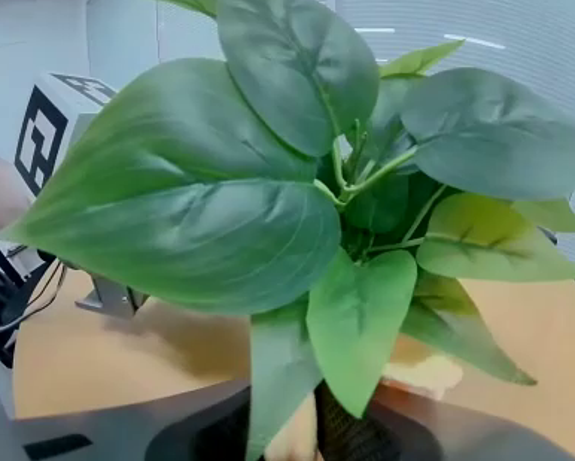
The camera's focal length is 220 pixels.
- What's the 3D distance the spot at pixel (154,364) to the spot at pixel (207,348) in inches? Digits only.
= 2.1
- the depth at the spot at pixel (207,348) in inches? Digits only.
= 7.0
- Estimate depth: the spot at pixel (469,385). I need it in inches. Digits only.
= 5.1
